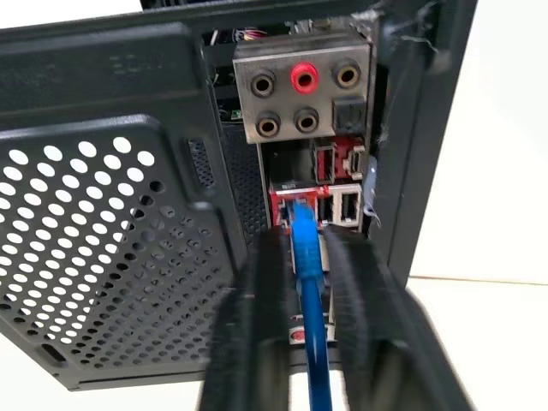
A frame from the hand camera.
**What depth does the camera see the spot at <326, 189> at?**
around 12.1cm

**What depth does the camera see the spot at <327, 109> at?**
around 10.4cm

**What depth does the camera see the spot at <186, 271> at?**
around 14.4cm

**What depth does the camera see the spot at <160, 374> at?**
around 19.4cm

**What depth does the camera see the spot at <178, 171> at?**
around 11.3cm

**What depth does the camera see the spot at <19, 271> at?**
around 13.4cm

